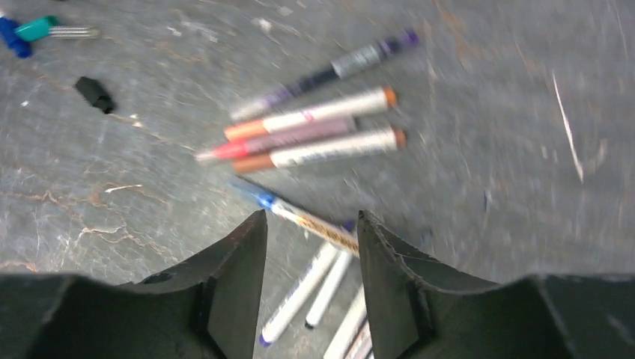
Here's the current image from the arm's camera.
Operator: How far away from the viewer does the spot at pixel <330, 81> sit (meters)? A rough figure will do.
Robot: approximately 0.23 meters
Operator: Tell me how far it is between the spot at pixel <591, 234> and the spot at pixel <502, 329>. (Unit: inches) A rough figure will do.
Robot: approximately 9 inches
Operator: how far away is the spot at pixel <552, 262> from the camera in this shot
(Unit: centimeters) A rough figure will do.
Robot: approximately 21 centimeters
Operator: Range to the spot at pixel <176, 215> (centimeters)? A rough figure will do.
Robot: approximately 25 centimeters
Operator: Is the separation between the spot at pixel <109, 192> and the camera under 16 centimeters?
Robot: no
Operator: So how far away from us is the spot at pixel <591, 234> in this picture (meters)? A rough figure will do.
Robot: approximately 0.21 meters
